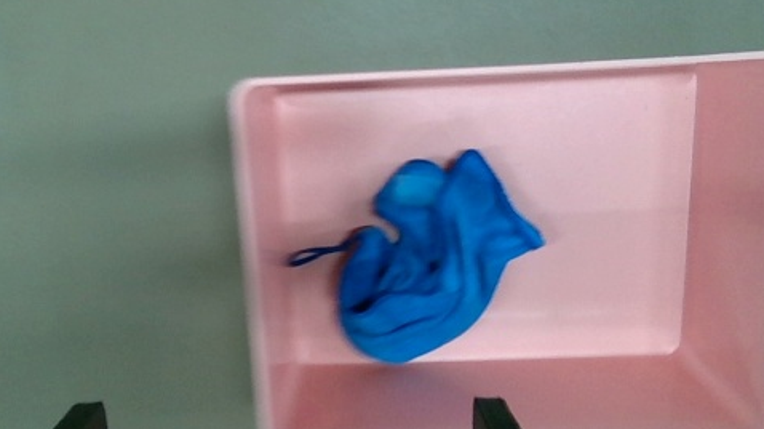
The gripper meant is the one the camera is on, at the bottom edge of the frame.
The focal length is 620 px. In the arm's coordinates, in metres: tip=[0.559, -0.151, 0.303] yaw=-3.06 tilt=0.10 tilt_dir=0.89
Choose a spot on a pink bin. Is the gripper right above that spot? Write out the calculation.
Pink bin: pixel (635, 333)
Spot straight below the gripper: (341, 187)
Error right in the image ≈ 0.223 m
Error up in the image ≈ -0.116 m
Image right, in the arm's axes = (cos(yaw), sin(yaw)) = (cos(-3.06), sin(-3.06)) = (-0.997, -0.082)
Image up, in the arm's axes = (-sin(yaw), cos(yaw)) = (0.082, -0.997)
Move = error right * image right + error up * image up = 0.223 * (-0.997, -0.082) + (-0.116) * (0.082, -0.997) = (-0.232, 0.097) m
New position = tip + move = (0.559, -0.151) + (-0.232, 0.097) = (0.327, -0.054) m
Length of the move = sqrt((-0.232)^2 + 0.097^2) = 0.251 m
Lined up (within 0.02 m)? 0.251 >= 0.02, so no
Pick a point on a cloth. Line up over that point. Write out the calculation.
Cloth: pixel (414, 290)
Spot straight below the gripper: (341, 187)
Error right in the image ≈ 0.052 m
Error up in the image ≈ -0.071 m
Image right, in the arm's axes = (cos(yaw), sin(yaw)) = (cos(-3.06), sin(-3.06)) = (-0.997, -0.082)
Image up, in the arm's axes = (-sin(yaw), cos(yaw)) = (0.082, -0.997)
Move = error right * image right + error up * image up = 0.052 * (-0.997, -0.082) + (-0.071) * (0.082, -0.997) = (-0.058, 0.067) m
New position = tip + move = (0.559, -0.151) + (-0.058, 0.067) = (0.501, -0.084) m
Length of the move = sqrt((-0.058)^2 + 0.067^2) = 0.089 m
Lined up before the move (within 0.02 m)? 0.089 >= 0.02, so no
